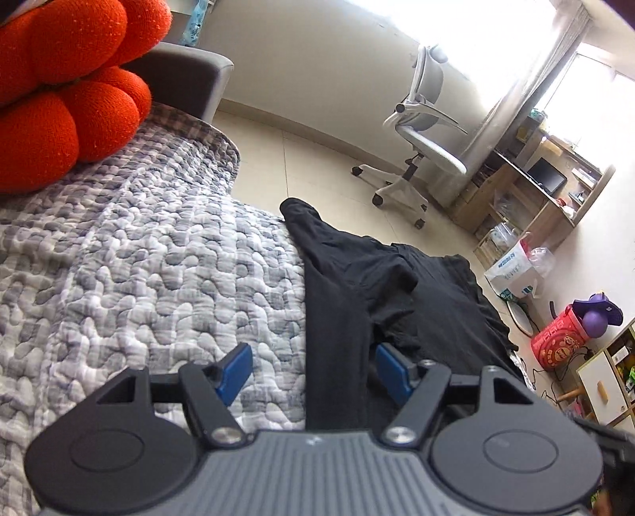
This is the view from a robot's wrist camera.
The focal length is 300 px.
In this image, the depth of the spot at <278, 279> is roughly 0.29 m.
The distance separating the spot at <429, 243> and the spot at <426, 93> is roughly 0.95 m.
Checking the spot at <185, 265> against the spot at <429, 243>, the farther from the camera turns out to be the spot at <429, 243>.
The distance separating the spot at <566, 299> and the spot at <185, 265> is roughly 2.15 m.
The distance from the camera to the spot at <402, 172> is 2.29 m.
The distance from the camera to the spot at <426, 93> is 1.48 m.
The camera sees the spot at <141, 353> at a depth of 0.18 m.
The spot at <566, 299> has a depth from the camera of 1.42 m.
